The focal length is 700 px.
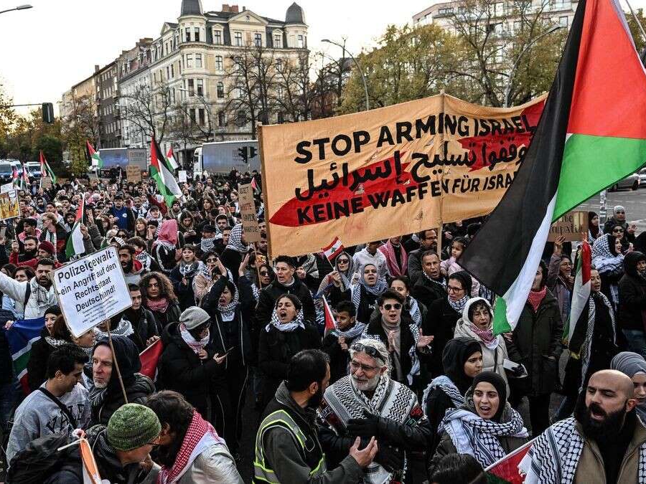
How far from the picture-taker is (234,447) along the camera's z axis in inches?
244

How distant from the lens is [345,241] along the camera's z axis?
580 cm

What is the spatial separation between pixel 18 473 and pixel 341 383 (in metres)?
1.72

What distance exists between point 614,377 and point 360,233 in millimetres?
2864

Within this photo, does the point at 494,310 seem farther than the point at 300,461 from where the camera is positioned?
Yes

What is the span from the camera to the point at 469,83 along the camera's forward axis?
4660cm

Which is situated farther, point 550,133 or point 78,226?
point 78,226

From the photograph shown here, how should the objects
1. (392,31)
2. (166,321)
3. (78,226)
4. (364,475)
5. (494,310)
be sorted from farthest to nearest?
(392,31) > (78,226) > (166,321) > (494,310) > (364,475)

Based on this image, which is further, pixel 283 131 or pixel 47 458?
pixel 283 131

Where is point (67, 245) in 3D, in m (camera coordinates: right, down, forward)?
(-3.80, 0.05, 10.36)

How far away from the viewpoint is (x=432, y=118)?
20.4 feet

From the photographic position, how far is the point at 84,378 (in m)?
4.83

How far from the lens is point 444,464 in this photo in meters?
3.02

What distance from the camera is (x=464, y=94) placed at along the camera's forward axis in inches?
1739

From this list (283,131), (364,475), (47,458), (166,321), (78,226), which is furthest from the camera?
(78,226)

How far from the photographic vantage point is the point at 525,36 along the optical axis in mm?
40213

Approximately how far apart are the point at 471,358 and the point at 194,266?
5122 mm

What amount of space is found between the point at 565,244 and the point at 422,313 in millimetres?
4724

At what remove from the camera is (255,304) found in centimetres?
724

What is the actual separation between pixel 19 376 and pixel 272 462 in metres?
3.73

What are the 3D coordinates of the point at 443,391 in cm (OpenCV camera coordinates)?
(73, 91, 431)

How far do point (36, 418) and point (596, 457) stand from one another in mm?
3036

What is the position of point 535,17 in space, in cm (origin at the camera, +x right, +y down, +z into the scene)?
(1191, -1263, 3995)
